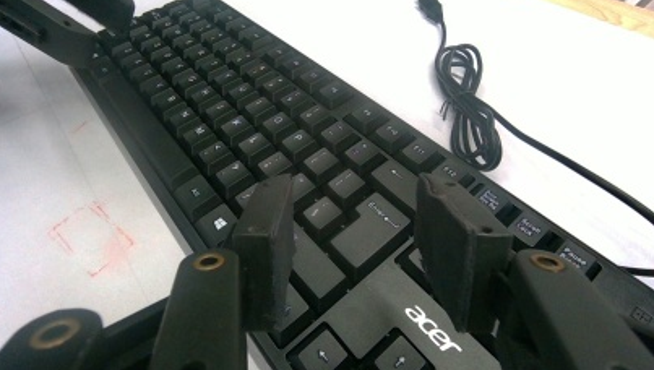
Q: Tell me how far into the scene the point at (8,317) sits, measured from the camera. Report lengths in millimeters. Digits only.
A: 156
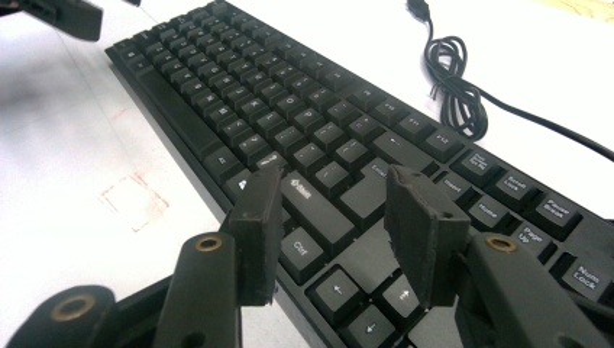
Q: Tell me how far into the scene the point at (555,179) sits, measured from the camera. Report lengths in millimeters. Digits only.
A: 180
